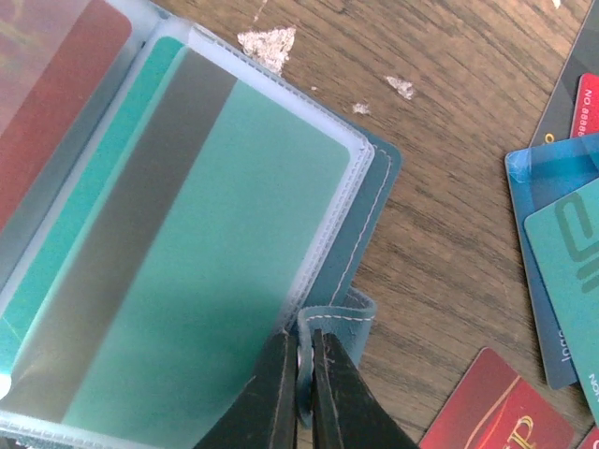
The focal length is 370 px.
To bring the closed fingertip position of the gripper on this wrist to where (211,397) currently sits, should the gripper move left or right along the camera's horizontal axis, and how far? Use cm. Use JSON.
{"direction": "left", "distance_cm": 2.2}

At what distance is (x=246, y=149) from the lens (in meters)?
0.09

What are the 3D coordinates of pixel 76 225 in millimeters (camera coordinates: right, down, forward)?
(-46, 0, 76)

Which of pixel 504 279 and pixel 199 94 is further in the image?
pixel 504 279

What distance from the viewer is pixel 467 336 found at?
4.70 inches

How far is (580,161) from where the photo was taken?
0.13m

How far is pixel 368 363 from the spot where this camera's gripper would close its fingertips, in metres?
0.03

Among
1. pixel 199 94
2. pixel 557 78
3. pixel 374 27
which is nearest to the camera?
pixel 199 94

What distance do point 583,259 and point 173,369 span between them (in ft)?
0.46

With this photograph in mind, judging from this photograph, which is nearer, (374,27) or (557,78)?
(374,27)

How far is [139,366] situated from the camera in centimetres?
8.0

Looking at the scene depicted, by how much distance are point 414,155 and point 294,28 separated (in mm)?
52

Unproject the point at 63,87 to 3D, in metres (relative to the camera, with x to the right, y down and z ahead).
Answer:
(-0.048, -0.028, 0.074)

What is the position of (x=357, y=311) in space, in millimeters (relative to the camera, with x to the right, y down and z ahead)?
(16, 23, 98)

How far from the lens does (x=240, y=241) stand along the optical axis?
3.42 inches

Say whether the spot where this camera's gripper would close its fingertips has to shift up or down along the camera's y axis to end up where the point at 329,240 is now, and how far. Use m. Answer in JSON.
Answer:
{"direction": "up", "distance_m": 0.030}

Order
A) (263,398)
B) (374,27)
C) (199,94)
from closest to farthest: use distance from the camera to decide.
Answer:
(263,398), (199,94), (374,27)

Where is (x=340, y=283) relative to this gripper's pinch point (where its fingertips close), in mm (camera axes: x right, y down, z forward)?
(10, -18, 4)

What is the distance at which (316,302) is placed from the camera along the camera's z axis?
9.6 centimetres

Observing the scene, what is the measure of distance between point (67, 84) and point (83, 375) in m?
0.06

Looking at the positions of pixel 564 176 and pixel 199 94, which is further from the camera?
pixel 564 176

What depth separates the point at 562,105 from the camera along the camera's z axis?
0.13 m

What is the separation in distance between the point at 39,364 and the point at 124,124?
5.3cm

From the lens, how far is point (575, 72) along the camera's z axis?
0.13m

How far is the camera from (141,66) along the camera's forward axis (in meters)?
0.08

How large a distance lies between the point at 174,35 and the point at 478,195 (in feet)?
0.33

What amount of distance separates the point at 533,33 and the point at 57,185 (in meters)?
0.16
